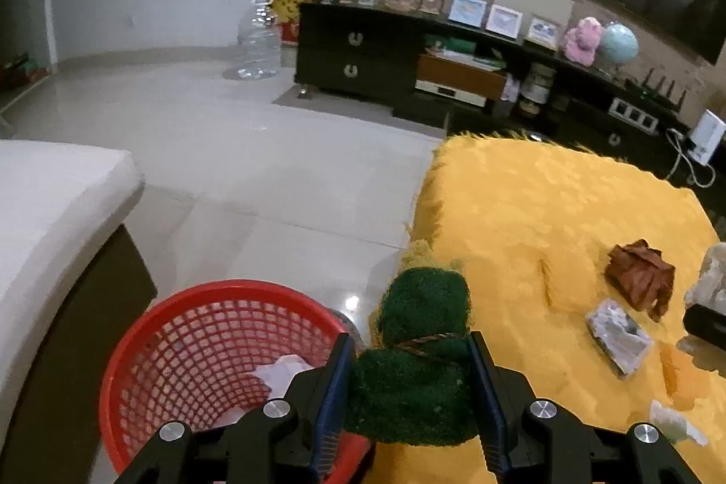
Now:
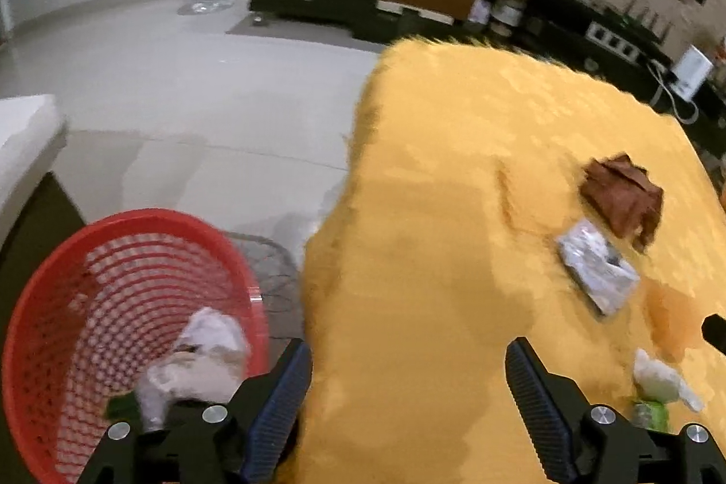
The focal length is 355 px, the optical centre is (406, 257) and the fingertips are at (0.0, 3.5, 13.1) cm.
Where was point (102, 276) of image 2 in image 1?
[189, 334]
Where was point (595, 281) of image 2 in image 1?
[617, 348]
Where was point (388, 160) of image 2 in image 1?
[449, 252]
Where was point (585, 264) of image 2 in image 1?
[609, 334]
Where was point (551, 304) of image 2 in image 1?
[582, 367]
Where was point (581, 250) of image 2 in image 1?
[605, 324]
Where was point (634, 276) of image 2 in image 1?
[649, 341]
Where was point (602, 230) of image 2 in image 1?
[623, 305]
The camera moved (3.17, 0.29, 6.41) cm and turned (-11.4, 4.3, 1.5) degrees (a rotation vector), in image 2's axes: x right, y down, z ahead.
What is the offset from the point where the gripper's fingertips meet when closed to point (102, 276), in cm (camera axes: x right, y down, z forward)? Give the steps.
Same point in image 1: (189, 334)
Lens distortion: too large to triangulate
Estimated depth ≈ 20.5 cm
Right of the camera ≈ -24.3 cm
Down from the camera ≈ 1.6 cm
Offset = (right, down, depth) − fingertips = (-24.3, 1.6, 20.5) − (0.0, 3.5, 13.1) = (-24.3, -1.9, 7.4) cm
Between the fingers? no
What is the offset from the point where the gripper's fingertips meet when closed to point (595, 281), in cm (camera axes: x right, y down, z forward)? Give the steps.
Same point in image 1: (617, 348)
Lens distortion: too large to triangulate
Estimated depth ≈ 24.5 cm
Right of the camera ≈ 14.5 cm
Down from the camera ≈ 1.9 cm
Offset = (right, down, depth) − fingertips = (14.5, 1.9, 24.5) − (0.0, 3.5, 13.1) = (14.5, -1.6, 11.4) cm
Between the fingers? no
